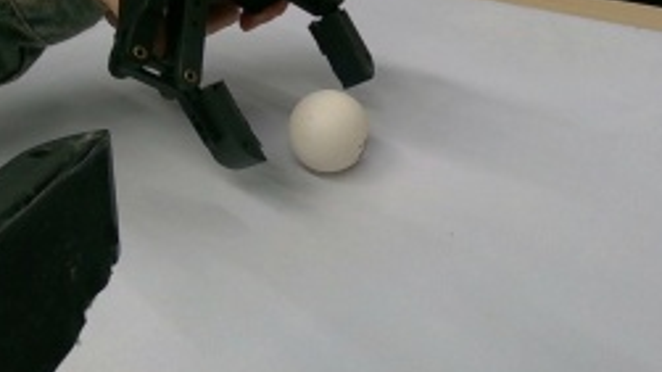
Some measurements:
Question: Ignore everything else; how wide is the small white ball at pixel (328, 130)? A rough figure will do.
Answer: Close to 4 centimetres.

